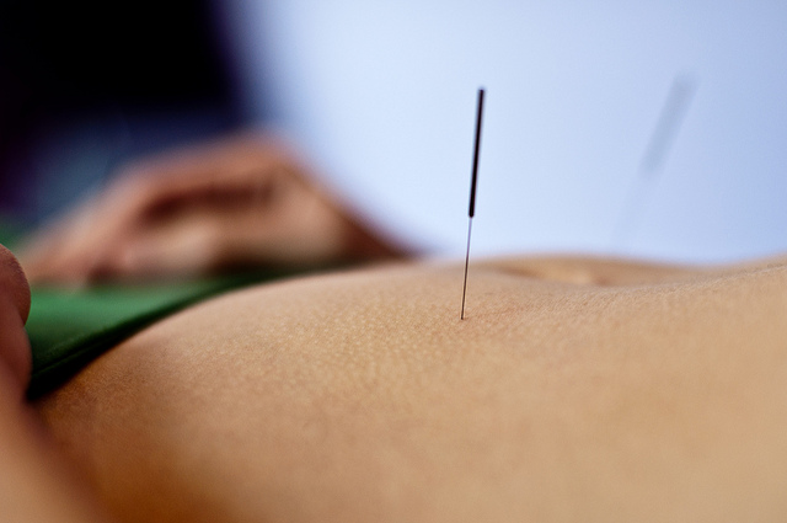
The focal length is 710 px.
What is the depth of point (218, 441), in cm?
11.8
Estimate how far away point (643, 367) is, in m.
0.116
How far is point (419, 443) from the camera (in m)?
0.114
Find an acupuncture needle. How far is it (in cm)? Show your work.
Location: (472, 191)
Opposite edges: (462, 319), (482, 87)
Size in the image = √((482 − 462)² + (319 − 87)²) = 233 px
Actual size ≈ 4.8 cm
Distance = focal length × actual size ÷ size in the image = 710 × 4.8 ÷ 233 = 14.6 cm
